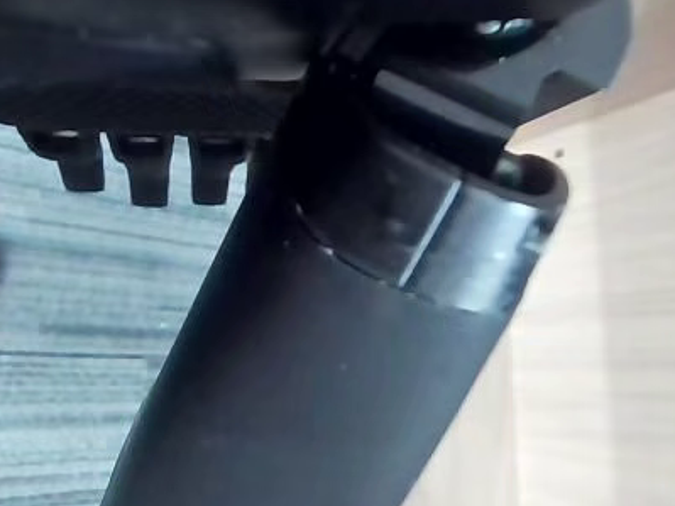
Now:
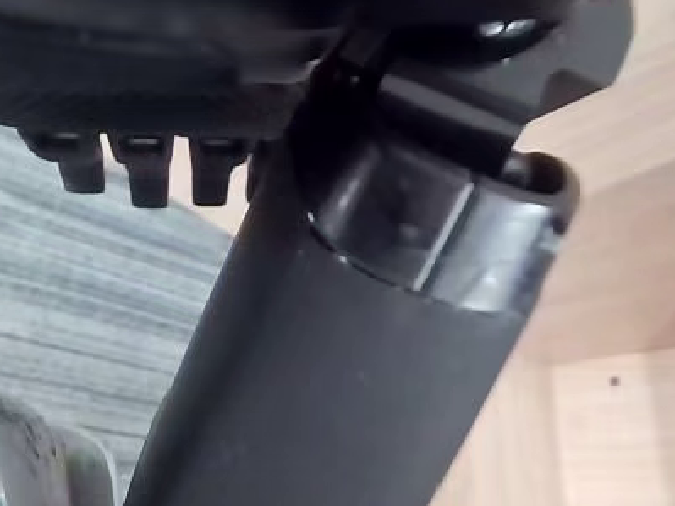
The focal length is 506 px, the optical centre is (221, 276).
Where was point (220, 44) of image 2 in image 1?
on the gripper
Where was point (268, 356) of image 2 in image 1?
moved
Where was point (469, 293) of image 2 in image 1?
moved
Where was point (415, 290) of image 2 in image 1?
moved
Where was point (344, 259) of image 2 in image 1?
moved
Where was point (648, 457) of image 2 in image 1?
[584, 218]
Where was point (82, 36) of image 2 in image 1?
on the gripper
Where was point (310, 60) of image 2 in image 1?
on the gripper
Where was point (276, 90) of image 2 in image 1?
on the gripper
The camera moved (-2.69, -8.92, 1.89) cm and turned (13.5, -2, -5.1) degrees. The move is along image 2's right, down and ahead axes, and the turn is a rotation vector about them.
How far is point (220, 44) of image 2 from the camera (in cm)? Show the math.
Match in image 1: it moves with the camera, so can't triangulate
Estimated depth ≈ 4.9 cm
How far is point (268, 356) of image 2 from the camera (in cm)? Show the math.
Match in image 1: it moved, so can't triangulate
Estimated depth ≈ 5.4 cm
